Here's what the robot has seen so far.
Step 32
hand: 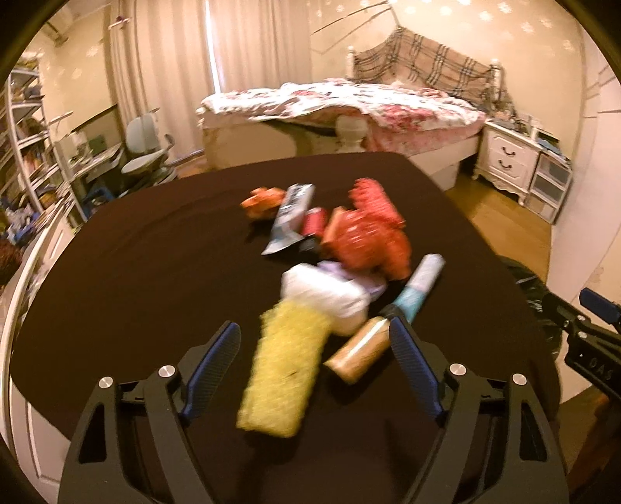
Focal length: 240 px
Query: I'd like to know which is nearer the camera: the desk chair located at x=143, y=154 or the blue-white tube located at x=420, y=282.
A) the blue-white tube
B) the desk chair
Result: A
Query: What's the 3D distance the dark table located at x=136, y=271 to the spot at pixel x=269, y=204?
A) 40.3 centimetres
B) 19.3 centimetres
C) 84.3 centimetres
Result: B
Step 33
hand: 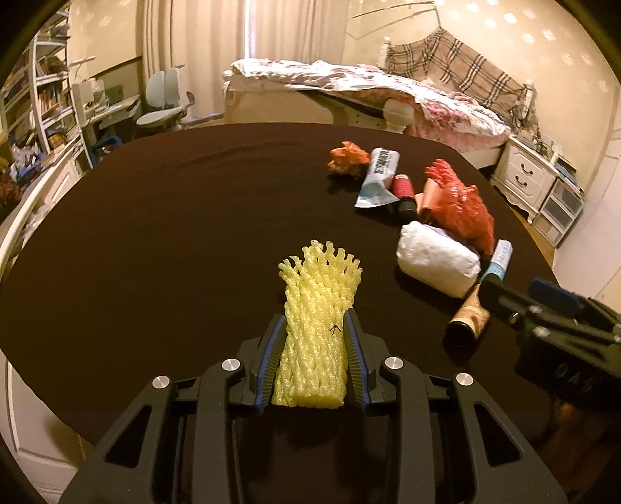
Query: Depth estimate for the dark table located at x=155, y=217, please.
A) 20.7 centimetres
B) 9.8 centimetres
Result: A
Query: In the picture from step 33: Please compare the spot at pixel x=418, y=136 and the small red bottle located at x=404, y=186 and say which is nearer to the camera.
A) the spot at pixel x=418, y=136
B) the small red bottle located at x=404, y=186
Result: B
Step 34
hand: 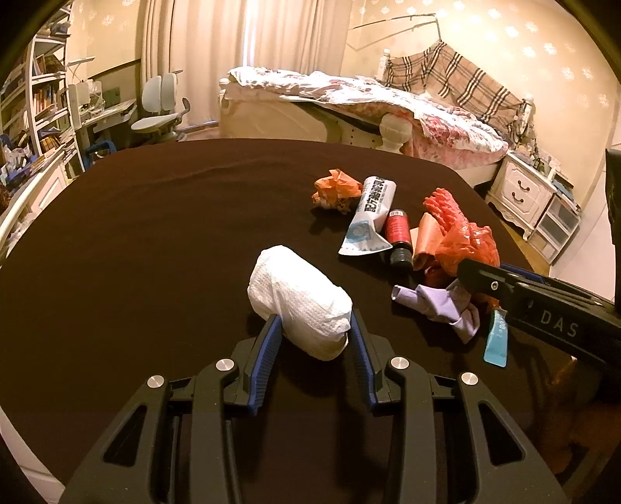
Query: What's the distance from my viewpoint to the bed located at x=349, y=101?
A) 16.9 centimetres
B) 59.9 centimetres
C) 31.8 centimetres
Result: B
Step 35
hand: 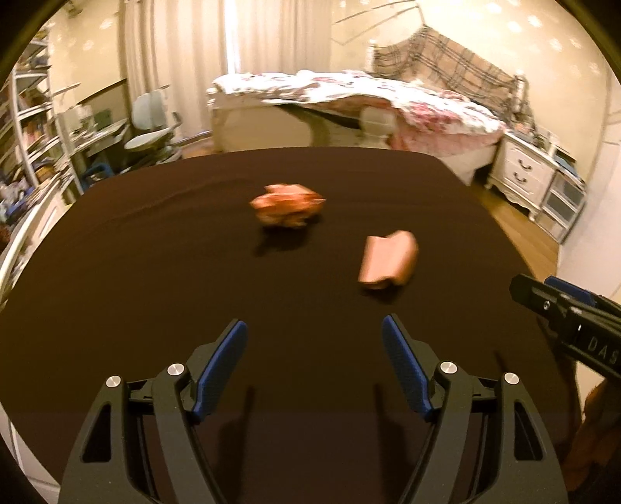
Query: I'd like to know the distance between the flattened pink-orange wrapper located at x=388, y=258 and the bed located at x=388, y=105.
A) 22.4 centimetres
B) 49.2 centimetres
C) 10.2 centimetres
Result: B
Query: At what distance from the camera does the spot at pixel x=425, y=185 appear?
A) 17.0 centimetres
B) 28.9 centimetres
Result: B
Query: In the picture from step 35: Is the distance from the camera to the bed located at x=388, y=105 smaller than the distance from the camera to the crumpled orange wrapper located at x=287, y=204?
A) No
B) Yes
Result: A
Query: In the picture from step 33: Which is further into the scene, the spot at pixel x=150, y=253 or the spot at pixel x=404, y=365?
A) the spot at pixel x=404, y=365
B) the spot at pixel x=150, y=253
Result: B
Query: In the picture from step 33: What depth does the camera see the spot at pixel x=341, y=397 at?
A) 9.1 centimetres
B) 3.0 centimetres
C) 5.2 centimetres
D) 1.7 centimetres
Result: A
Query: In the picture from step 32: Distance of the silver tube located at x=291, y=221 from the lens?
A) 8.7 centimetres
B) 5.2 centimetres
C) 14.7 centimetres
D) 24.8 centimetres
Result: D
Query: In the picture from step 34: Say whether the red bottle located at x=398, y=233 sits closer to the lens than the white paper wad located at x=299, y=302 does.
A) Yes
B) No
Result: B
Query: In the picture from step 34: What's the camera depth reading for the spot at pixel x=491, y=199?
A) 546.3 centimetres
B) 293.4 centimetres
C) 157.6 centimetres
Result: C
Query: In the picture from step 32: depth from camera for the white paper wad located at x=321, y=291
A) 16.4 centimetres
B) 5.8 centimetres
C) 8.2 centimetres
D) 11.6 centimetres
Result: A
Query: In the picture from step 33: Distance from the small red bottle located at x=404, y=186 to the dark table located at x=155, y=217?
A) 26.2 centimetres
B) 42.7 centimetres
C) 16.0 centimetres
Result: A
